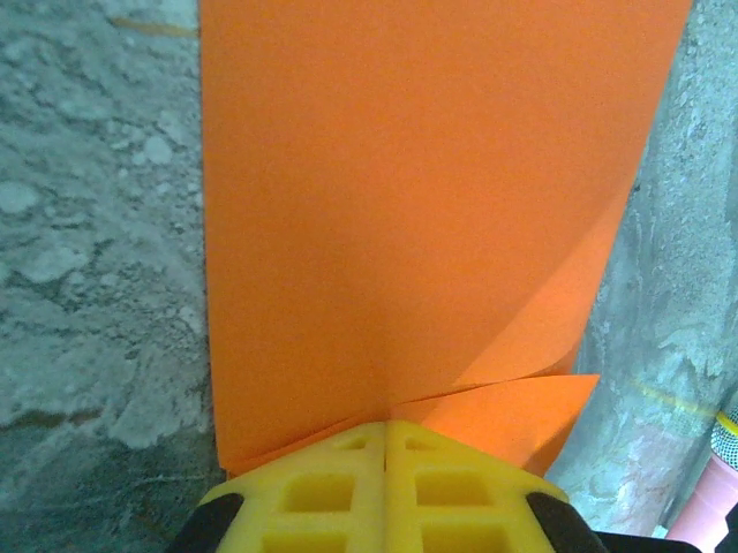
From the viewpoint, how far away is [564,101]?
0.089 meters

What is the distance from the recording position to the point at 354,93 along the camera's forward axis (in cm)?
6.2

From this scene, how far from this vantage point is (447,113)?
73 mm

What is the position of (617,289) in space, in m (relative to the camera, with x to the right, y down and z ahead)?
(0.075, 0.004, 0.138)

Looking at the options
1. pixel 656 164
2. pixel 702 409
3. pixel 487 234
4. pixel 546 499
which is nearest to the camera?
pixel 546 499

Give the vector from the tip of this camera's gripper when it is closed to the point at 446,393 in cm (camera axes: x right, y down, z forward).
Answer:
(1.4, -1.0, 0.5)

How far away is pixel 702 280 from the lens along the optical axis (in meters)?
0.185

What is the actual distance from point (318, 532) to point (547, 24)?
0.089 meters

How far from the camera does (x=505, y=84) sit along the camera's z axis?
0.257 feet

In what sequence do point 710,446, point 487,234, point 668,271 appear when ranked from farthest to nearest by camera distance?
point 710,446 > point 668,271 > point 487,234

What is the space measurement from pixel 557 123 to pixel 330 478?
0.078 metres

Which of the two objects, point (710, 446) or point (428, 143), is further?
point (710, 446)

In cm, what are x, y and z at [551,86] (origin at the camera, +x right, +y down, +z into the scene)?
(3.4, -3.6, 8.5)

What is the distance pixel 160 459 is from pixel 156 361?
1.6 cm

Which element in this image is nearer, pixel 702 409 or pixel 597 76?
pixel 597 76

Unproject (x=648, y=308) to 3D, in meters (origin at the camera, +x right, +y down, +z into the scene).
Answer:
(0.097, 0.011, 0.159)

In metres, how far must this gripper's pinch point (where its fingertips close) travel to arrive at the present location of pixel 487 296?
0.038

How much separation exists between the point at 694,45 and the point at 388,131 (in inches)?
4.08

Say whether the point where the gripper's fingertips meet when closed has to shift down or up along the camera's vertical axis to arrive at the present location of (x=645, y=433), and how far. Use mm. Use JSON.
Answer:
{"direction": "down", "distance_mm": 38}

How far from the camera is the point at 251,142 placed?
5.6 centimetres

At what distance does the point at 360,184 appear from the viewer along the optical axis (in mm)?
68

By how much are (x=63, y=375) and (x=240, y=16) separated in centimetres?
4.7

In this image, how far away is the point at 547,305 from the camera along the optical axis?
0.110 metres

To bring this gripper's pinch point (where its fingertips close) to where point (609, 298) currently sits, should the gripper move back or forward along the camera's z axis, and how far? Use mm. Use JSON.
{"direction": "forward", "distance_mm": 44}

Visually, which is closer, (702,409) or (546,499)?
(546,499)

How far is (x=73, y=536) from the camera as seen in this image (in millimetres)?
61

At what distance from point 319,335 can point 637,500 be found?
0.253m
